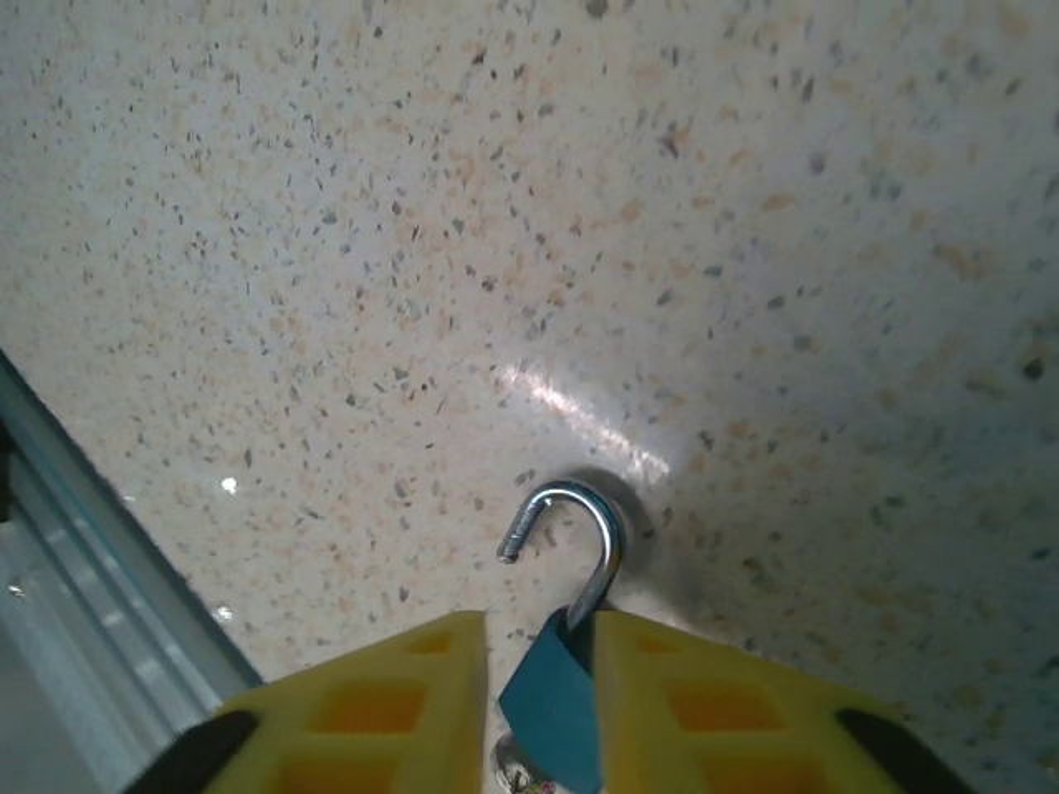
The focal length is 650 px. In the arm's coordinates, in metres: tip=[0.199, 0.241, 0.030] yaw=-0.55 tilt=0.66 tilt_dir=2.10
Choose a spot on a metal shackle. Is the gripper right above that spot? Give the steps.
Metal shackle: at (606, 526)
Where the gripper would land: (605, 594)
Offset right in the picture ~ 0.001 m
Offset up in the picture ~ 0.012 m
Picture right, in the arm's axes = (cos(yaw), sin(yaw)) = (cos(-0.55), sin(-0.55)) = (0.853, -0.523)
Picture up, in the arm's axes = (-sin(yaw), cos(yaw)) = (0.523, 0.853)
Move = offset right * picture right + offset up * picture up = 0.001 * (0.853, -0.523) + 0.012 * (0.523, 0.853) = (0.007, 0.010) m
New position = tip + move = (0.199, 0.241) + (0.007, 0.010) = (0.206, 0.251) m
Distance to move = sqrt(0.007**2 + 0.010**2) = 0.012 m
Lined up (within 0.02 m)? 0.012 < 0.02, so yes
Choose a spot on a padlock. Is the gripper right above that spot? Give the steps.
Padlock: at (556, 715)
Where the gripper would land: (605, 594)
Offset right in the picture ~ -0.003 m
Offset up in the picture ~ -0.017 m
Picture right, in the arm's axes = (cos(yaw), sin(yaw)) = (cos(-0.55), sin(-0.55)) = (0.853, -0.523)
Picture up, in the arm's axes = (-sin(yaw), cos(yaw)) = (0.523, 0.853)
Move = offset right * picture right + offset up * picture up = -0.003 * (0.853, -0.523) + (-0.017) * (0.523, 0.853) = (-0.011, -0.013) m
New position = tip + move = (0.199, 0.241) + (-0.011, -0.013) = (0.188, 0.228) m
Distance to move = sqrt((-0.011)**2 + (-0.013)**2) = 0.017 m
Lined up (within 0.02 m)? 0.017 < 0.02, so yes
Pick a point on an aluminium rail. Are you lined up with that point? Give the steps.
Aluminium rail: at (100, 579)
Where the gripper would land: (605, 594)
Offset right in the picture ~ -0.226 m
Offset up in the picture ~ -0.056 m, after correcting for the viewing angle (in raw pixels, the point is above the landing spot)
Picture right, in the arm's axes = (cos(yaw), sin(yaw)) = (cos(-0.55), sin(-0.55)) = (0.853, -0.523)
Picture up, in the arm's axes = (-sin(yaw), cos(yaw)) = (0.523, 0.853)
Move = offset right * picture right + offset up * picture up = -0.226 * (0.853, -0.523) + (-0.056) * (0.523, 0.853) = (-0.222, 0.070) m
New position = tip + move = (0.199, 0.241) + (-0.222, 0.070) = (-0.023, 0.311) m
Distance to move = sqrt((-0.222)**2 + 0.070**2) = 0.233 m
Lined up (within 0.02 m)? 0.233 >= 0.02, so no
